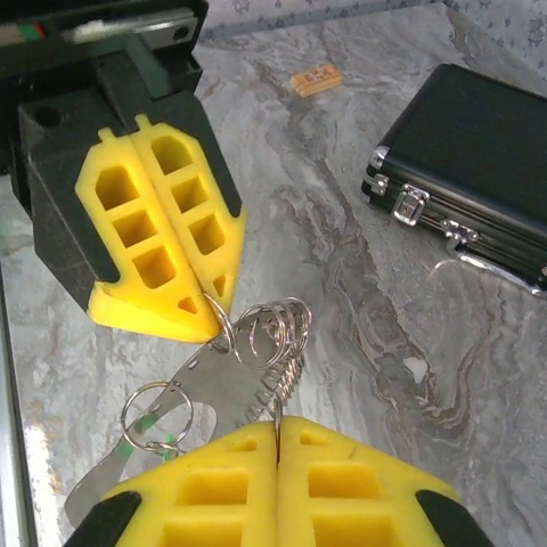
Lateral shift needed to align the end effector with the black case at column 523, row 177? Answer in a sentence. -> The horizontal offset in the image from the tool tip to the black case at column 523, row 177 is 22.4 cm to the right.
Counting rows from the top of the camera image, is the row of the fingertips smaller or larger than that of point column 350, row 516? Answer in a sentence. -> The row number is smaller for the fingertips.
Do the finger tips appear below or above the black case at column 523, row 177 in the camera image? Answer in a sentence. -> The finger tips appear below the black case at column 523, row 177 in the camera image.
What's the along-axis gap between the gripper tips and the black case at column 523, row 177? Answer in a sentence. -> The axial distance from the jaws to the black case at column 523, row 177 is 32.3 cm.
